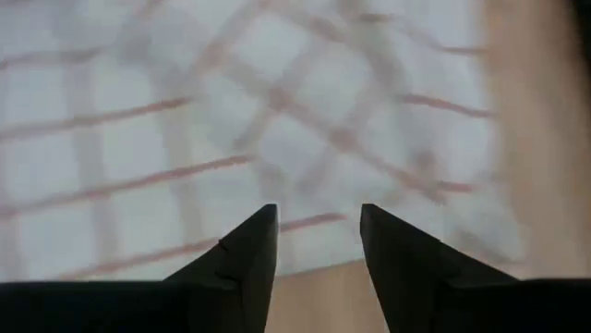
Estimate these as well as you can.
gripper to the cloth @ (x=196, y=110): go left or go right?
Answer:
Left.
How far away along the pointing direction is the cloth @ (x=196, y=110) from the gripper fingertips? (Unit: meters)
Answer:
0.145 m.
